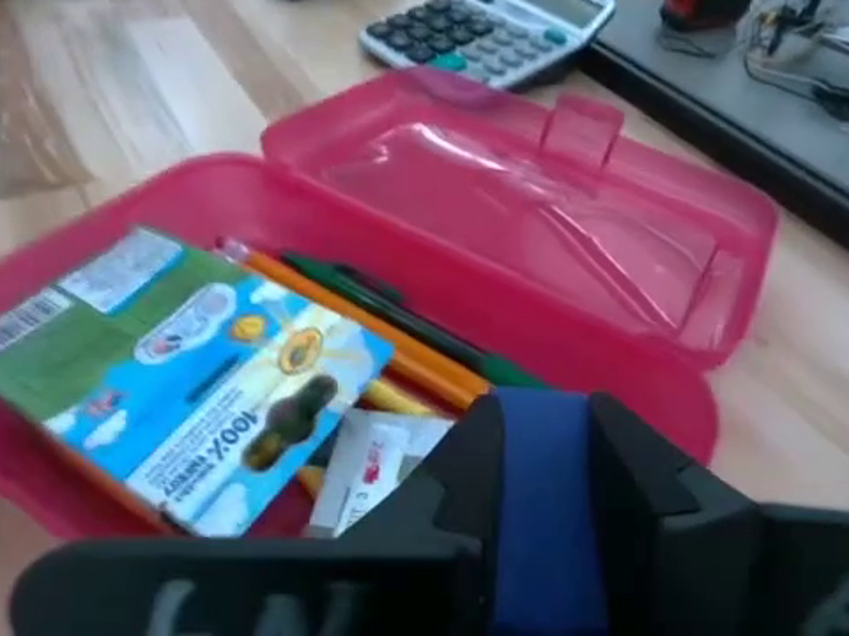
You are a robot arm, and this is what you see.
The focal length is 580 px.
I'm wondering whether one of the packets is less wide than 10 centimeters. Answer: yes
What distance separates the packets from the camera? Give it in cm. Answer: 15.7 centimeters
